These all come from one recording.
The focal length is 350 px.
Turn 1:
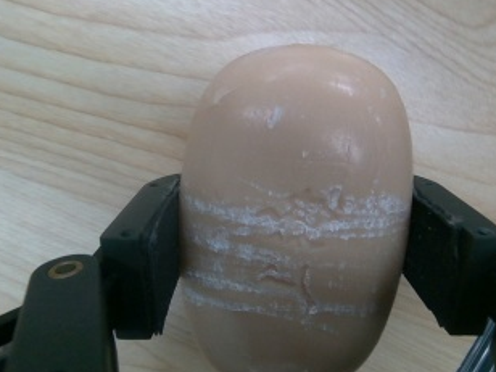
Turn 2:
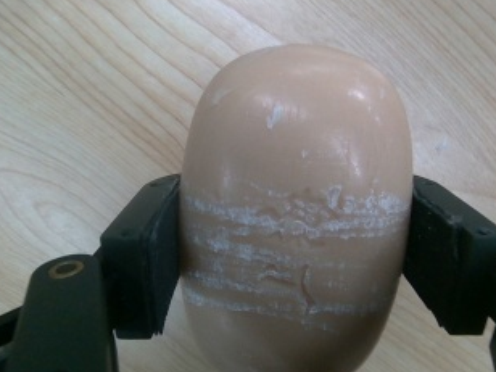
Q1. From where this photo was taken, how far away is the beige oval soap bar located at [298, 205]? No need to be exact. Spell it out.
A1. seventy-six millimetres

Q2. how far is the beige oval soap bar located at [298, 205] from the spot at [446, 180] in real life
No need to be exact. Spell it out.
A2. ninety-nine millimetres

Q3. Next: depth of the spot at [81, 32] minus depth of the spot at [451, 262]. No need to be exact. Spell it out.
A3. sixty-nine millimetres

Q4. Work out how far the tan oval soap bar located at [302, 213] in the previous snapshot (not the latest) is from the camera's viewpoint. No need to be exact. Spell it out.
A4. seventy-seven millimetres

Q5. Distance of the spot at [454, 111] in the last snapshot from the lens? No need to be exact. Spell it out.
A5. one hundred thirty-nine millimetres

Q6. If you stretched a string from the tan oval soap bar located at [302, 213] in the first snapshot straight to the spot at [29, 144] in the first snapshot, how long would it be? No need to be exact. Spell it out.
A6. ninety-three millimetres

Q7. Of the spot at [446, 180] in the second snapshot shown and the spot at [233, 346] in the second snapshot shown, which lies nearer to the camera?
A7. the spot at [233, 346] in the second snapshot shown

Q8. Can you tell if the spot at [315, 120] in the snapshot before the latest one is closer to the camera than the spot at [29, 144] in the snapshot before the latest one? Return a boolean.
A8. true

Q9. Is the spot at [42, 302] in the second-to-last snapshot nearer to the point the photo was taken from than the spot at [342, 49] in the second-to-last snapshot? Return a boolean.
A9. true

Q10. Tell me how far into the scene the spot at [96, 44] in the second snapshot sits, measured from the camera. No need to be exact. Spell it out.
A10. one hundred forty-two millimetres

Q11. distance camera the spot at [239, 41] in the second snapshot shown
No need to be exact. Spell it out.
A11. one hundred thirty-nine millimetres

